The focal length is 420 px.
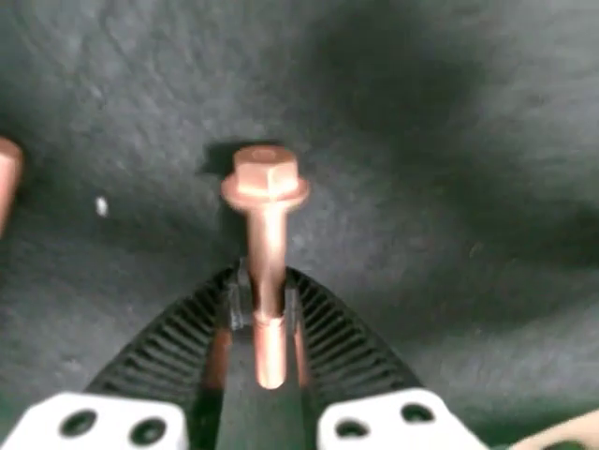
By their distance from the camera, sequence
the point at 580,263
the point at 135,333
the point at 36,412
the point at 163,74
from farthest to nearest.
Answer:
the point at 135,333 → the point at 580,263 → the point at 163,74 → the point at 36,412

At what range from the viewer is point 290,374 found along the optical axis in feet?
0.504

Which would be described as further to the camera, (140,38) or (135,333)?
(135,333)

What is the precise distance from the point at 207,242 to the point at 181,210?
12 millimetres

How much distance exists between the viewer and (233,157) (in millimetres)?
104

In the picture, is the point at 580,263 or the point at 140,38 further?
the point at 580,263

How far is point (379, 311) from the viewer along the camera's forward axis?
0.133m

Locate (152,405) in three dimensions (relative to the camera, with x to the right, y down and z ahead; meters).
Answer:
(-0.026, 0.032, 0.076)

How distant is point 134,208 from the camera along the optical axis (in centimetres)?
11.4

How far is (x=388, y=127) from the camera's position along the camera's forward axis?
0.099 m

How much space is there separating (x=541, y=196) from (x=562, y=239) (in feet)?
0.055

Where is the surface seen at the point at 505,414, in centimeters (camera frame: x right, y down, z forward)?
(7.8, 7.2, 16.1)

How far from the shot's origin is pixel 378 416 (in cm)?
7.5

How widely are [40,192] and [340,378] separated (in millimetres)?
90

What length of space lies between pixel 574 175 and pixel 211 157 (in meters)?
0.089

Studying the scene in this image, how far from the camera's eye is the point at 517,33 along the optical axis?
8.7 cm

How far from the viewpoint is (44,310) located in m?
0.138

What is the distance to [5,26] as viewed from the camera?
0.087m

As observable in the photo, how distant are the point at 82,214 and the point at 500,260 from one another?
0.382ft

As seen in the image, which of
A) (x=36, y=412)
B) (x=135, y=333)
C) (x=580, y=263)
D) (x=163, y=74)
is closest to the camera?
(x=36, y=412)

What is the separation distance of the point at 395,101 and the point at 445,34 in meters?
0.016

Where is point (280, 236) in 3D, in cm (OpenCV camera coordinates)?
(-0.5, 0.3, 10.7)

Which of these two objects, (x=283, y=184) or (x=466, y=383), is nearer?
(x=283, y=184)
